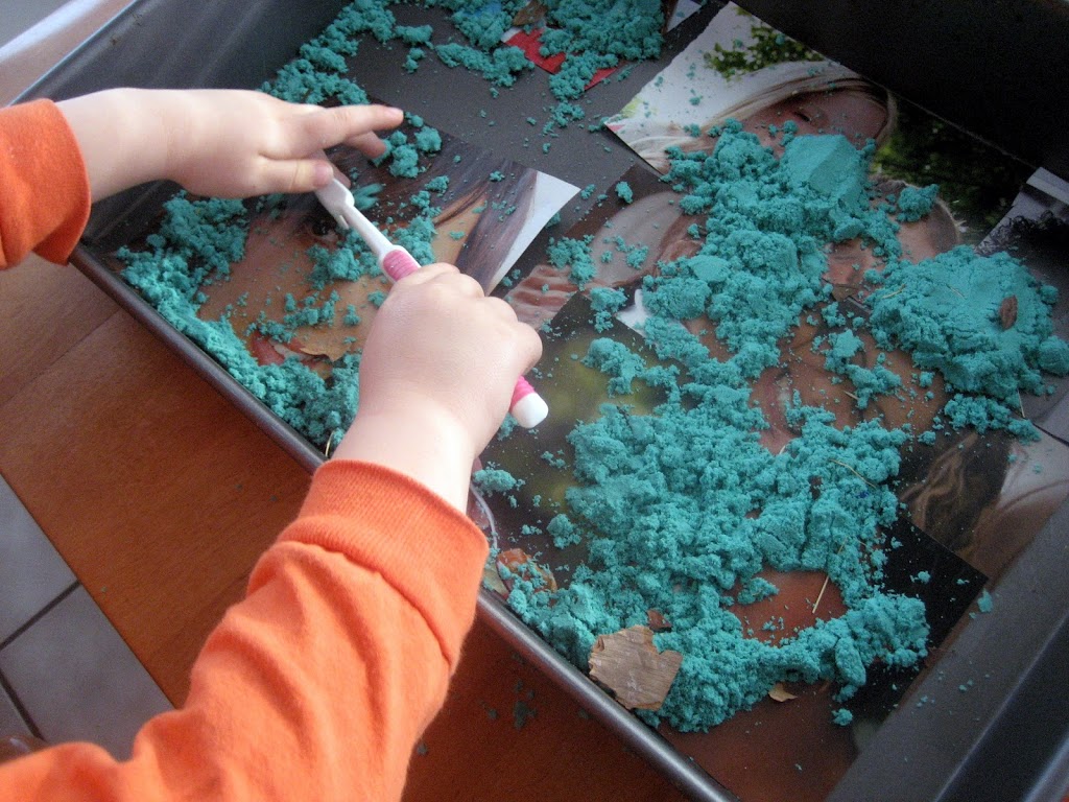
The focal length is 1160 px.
the leaf fragment at pixel 634,667–the pink-handled toothbrush at pixel 405,266 distance ... 20.2 centimeters
the spot at pixel 769,656 rearward offset from the orange sleeve cuff at pixel 399,541 ... 7.2 centimeters
more remote of the leaf fragment at pixel 634,667 and the spot at pixel 659,274 ... The spot at pixel 659,274
closest to lens, the spot at pixel 1007,687 or the spot at pixel 872,174 ... The spot at pixel 1007,687
